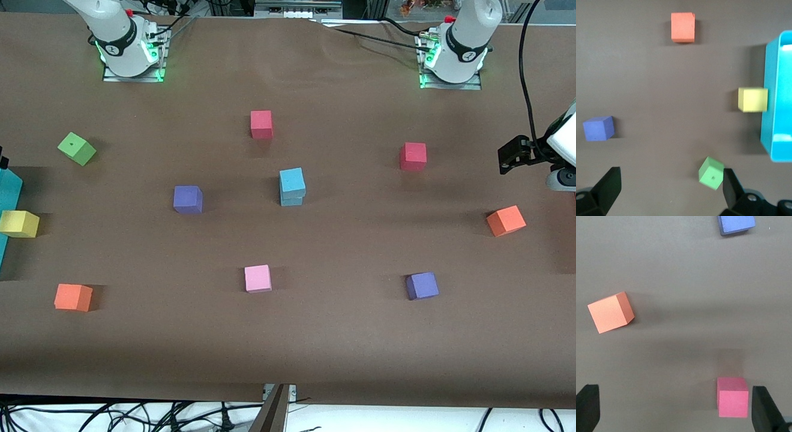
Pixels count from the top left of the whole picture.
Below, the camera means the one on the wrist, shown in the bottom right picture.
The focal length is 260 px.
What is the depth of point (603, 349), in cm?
56.8
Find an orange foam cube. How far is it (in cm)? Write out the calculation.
Position in the image: (610, 313)
Opposite edges: (593, 319), (631, 306)
Size in pixels = sqrt((631 - 593)**2 + (319 - 306)**2) = 40 px
Actual size ~ 7.8 cm
Distance = focal length * actual size / size in pixels = 260 * 7.8 / 40 = 50.7 cm
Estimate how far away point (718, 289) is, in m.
0.545
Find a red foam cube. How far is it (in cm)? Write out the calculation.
Position in the image: (733, 396)
Opposite edges: (732, 377), (732, 416)
Size in pixels = 416 - 377 = 39 px
Actual size ~ 7.9 cm
Distance = focal length * actual size / size in pixels = 260 * 7.9 / 39 = 52.7 cm
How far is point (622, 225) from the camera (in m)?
0.526
